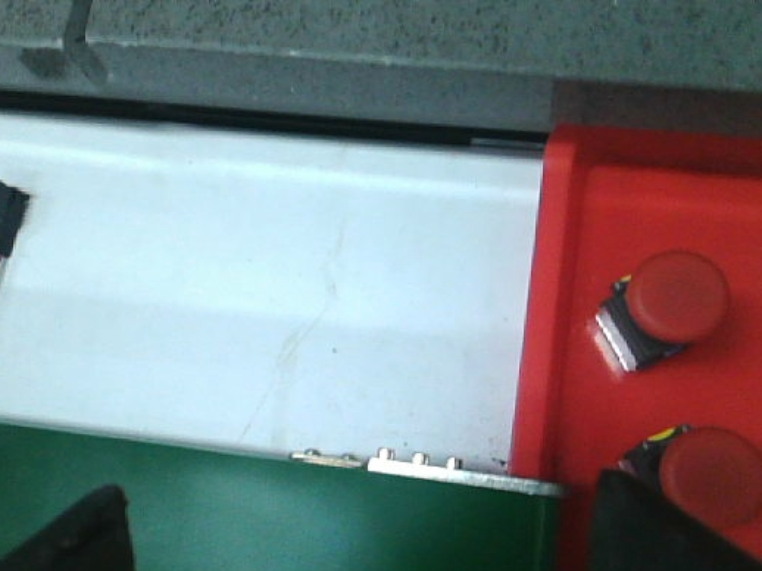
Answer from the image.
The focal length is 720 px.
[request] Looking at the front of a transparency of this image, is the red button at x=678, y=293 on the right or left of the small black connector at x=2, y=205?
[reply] right
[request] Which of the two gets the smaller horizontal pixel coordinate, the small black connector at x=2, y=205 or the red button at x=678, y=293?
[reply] the small black connector
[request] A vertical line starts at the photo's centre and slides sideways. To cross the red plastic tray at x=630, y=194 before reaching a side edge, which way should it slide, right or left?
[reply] right
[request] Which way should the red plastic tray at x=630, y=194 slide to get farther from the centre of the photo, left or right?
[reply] right
